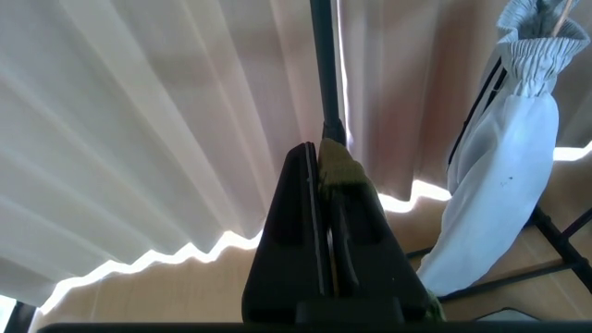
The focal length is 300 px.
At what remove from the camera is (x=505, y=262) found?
96.8 cm

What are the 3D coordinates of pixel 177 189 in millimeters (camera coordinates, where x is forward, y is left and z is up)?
(805, 316, -59)

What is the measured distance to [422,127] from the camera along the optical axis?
856 millimetres

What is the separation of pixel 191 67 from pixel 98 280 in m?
1.040

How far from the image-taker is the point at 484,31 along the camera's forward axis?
1.939ft

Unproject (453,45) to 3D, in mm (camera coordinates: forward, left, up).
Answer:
(645, -346, 265)

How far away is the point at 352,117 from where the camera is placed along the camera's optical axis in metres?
0.758

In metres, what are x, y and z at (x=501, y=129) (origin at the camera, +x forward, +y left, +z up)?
(0.254, -0.178, 0.032)

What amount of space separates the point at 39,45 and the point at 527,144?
667 mm

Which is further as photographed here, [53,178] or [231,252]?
[231,252]

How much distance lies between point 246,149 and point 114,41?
34.6cm

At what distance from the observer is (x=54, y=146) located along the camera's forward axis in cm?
62.2

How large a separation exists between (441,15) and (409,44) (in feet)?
0.254

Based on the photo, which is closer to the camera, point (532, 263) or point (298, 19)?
point (298, 19)

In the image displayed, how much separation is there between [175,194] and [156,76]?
37.5 centimetres

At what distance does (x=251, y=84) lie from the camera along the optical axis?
0.590 meters

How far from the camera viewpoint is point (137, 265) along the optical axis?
1111 mm

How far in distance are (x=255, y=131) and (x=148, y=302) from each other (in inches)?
31.81

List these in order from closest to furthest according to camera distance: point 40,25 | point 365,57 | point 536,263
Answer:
point 40,25
point 365,57
point 536,263

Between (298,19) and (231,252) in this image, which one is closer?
(298,19)

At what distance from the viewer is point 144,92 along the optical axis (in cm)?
56.3

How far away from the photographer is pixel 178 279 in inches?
42.81

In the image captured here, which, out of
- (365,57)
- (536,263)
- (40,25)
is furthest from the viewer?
(536,263)
